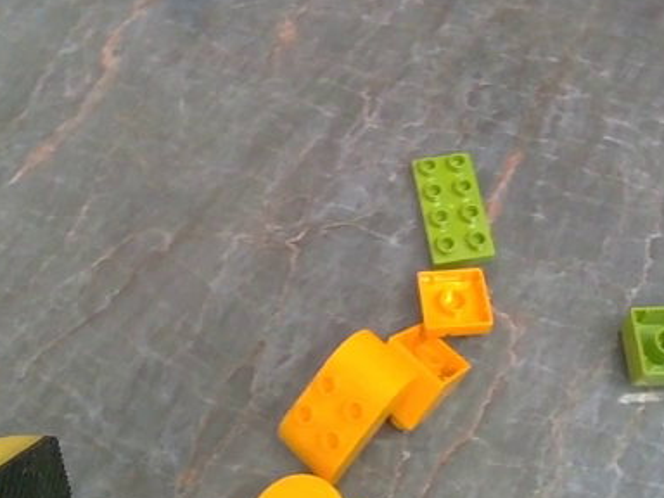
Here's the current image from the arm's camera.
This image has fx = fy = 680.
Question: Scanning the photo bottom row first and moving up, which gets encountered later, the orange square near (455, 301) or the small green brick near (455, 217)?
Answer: The small green brick

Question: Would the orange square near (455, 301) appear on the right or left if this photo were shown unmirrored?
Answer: Right

